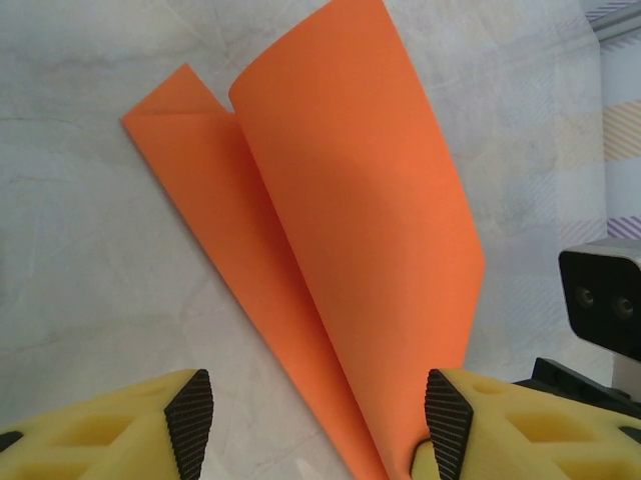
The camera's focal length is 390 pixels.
**How far are the gripper fingertips from the bright orange paper sheet seen at [322, 195]?
[A] 1.1 in
[B] 3.9 in
[C] 2.1 in**
[C] 2.1 in

